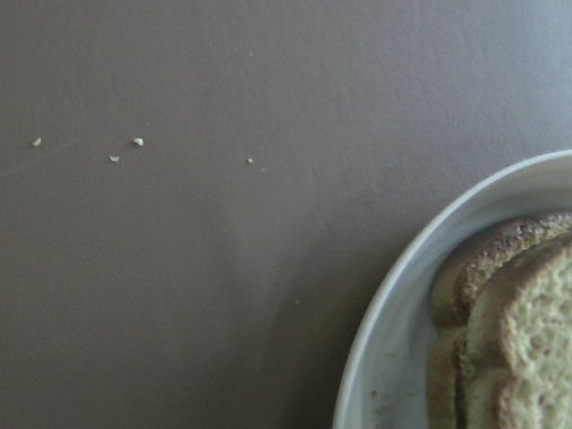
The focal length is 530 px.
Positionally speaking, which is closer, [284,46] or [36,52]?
[36,52]

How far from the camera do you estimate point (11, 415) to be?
0.144 metres

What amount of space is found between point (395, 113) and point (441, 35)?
0.037 meters

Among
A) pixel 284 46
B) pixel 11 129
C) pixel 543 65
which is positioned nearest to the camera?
pixel 11 129

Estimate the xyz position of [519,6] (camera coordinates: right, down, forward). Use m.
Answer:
(0.093, -0.083, 0.208)

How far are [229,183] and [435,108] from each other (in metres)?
0.082

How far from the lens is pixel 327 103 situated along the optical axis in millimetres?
179

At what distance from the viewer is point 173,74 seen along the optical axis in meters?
0.164

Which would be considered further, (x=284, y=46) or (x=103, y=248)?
(x=284, y=46)

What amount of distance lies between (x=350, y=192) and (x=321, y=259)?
0.025 meters

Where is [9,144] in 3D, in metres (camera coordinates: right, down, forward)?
(-0.079, -0.020, 0.149)

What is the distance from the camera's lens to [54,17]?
0.508ft

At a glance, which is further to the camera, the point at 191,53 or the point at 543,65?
the point at 543,65

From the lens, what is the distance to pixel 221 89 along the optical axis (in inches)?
6.63

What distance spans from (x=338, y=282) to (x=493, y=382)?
54mm

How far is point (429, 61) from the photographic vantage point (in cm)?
19.3

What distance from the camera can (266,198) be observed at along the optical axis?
0.559 ft

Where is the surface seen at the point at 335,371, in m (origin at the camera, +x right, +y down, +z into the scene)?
(0.016, 0.051, 0.172)

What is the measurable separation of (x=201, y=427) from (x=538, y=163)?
139mm

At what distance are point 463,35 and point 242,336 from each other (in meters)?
0.138

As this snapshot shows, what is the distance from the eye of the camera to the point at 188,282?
0.528ft

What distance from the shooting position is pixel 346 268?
0.177 meters

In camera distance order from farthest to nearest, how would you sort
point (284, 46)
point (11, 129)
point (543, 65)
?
1. point (543, 65)
2. point (284, 46)
3. point (11, 129)
